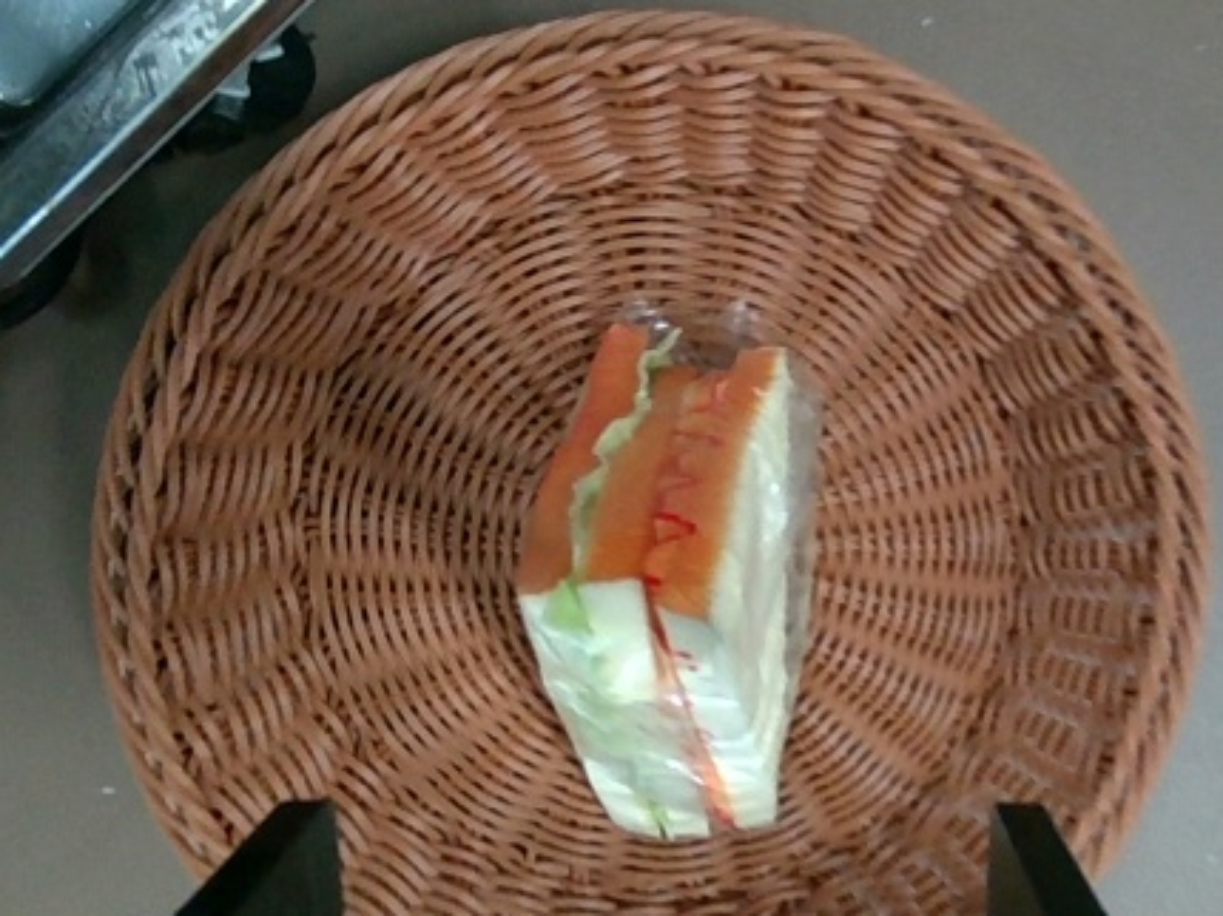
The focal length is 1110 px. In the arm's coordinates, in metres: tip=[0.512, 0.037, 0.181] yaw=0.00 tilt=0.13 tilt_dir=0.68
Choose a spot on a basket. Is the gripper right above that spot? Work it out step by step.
Basket: at (1090, 342)
Going straight down, the gripper lands at: (662, 694)
Offset right in the picture ≈ 0.118 m
Offset up in the picture ≈ 0.074 m
Picture right, in the arm's axes = (cos(yaw), sin(yaw)) = (cos(0.00), sin(0.00)) = (1.000, 0.000)
Picture up, in the arm's axes = (-sin(yaw), cos(yaw)) = (0.000, 1.000)
Move = offset right * picture right + offset up * picture up = 0.118 * (1.000, 0.000) + 0.074 * (0.000, 1.000) = (0.118, 0.074) m
Target = tip + move = (0.512, 0.037) + (0.118, 0.074) = (0.630, 0.111) m
Length of the move = sqrt(0.118^2 + 0.074^2) = 0.139 m
Lined up (within 0.02 m)? 0.139 >= 0.02, so no
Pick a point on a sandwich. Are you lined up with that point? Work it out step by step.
Sandwich: at (666, 584)
Going straight down, the gripper lands at: (662, 694)
Offset right in the picture ≈ 0.001 m
Offset up in the picture ≈ 0.027 m
Picture right, in the arm's axes = (cos(yaw), sin(yaw)) = (cos(0.00), sin(0.00)) = (1.000, 0.000)
Picture up, in the arm's axes = (-sin(yaw), cos(yaw)) = (0.000, 1.000)
Move = offset right * picture right + offset up * picture up = 0.001 * (1.000, 0.000) + 0.027 * (0.000, 1.000) = (0.001, 0.027) m
Target = tip + move = (0.512, 0.037) + (0.001, 0.027) = (0.513, 0.064) m
Length of the move = sqrt(0.001^2 + 0.027^2) = 0.027 m
Lined up (within 0.02 m)? 0.027 >= 0.02, so no
